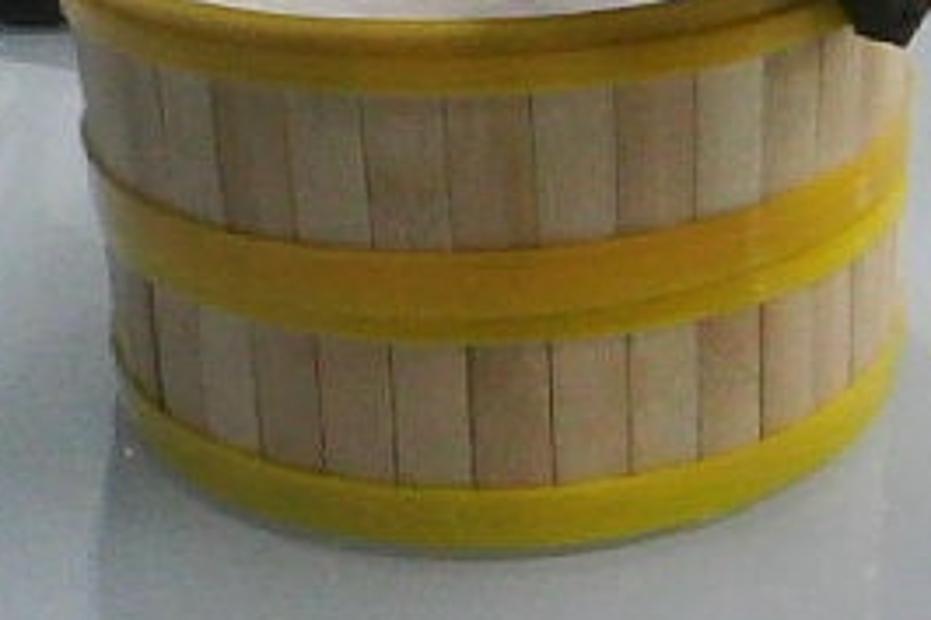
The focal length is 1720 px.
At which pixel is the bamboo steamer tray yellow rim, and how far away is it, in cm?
(467, 57), 35.1 cm
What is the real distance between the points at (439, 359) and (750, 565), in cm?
8.8
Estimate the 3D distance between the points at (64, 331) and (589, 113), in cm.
22.4
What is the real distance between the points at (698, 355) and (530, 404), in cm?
4.0
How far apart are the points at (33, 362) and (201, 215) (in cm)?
14.2
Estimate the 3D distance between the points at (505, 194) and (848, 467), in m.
0.131
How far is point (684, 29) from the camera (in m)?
0.359
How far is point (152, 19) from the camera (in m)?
0.373
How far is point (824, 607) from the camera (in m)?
0.388
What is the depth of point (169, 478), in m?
0.433
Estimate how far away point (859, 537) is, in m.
0.413
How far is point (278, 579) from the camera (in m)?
0.398
